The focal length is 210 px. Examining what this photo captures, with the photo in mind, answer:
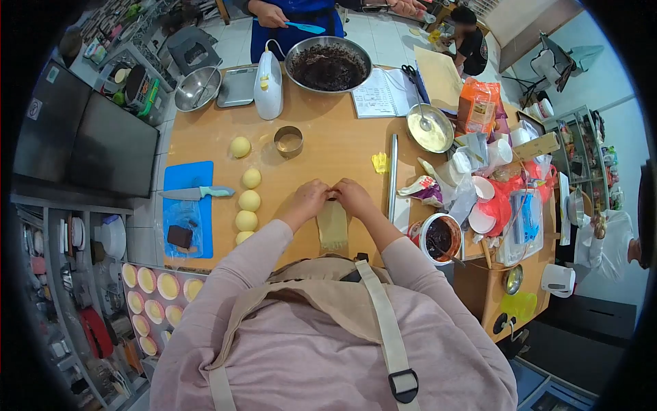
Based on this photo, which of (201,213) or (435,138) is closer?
(201,213)

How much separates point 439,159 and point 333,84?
0.423 meters

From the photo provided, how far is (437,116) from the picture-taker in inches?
23.13

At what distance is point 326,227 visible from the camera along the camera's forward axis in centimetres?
58.7

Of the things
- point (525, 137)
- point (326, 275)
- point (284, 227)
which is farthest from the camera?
point (525, 137)

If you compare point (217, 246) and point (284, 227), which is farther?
point (217, 246)

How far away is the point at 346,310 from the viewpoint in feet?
0.735

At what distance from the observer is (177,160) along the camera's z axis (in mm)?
541

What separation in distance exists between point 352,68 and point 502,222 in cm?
73.6

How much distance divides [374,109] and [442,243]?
0.460 metres

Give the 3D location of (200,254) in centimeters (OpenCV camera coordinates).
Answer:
(-38.8, 11.9, 51.7)

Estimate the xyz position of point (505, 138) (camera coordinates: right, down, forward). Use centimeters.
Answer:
(64.4, -28.0, 55.6)

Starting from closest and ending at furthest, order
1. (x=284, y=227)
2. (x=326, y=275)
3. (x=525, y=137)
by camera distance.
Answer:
(x=326, y=275) → (x=284, y=227) → (x=525, y=137)

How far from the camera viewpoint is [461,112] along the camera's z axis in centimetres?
55.5

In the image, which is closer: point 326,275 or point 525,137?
point 326,275

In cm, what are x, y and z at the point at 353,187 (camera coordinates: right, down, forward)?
(4.8, -6.3, 50.6)

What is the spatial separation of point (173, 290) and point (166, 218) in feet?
0.779

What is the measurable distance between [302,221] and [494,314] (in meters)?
0.872

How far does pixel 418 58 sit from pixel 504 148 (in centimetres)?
45.3

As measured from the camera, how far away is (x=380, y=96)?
62.1cm

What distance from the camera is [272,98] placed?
517 mm

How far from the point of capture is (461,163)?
0.516m

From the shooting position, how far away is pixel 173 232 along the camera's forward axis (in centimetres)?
48.8
